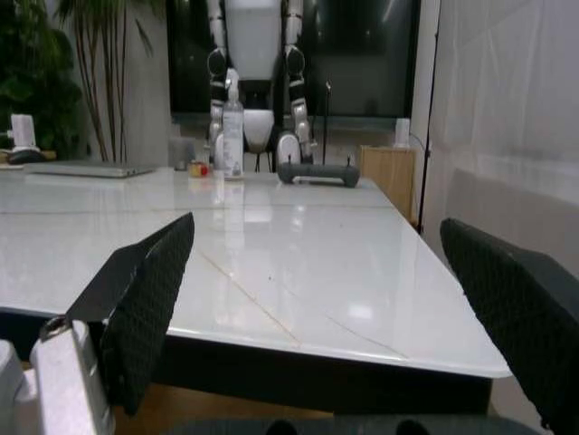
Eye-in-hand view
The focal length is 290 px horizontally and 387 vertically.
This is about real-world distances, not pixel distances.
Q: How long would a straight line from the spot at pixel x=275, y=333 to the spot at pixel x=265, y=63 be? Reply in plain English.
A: The spot at pixel x=275, y=333 and the spot at pixel x=265, y=63 are 96.1 cm apart.
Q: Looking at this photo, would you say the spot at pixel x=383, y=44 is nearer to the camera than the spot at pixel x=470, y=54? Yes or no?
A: No
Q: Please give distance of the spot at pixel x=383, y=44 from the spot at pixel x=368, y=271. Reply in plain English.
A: As the crow flies, the spot at pixel x=383, y=44 to the spot at pixel x=368, y=271 is 220.6 cm.
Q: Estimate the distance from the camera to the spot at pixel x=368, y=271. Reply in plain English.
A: From the viewpoint of this photo, the spot at pixel x=368, y=271 is 31.2 cm away.
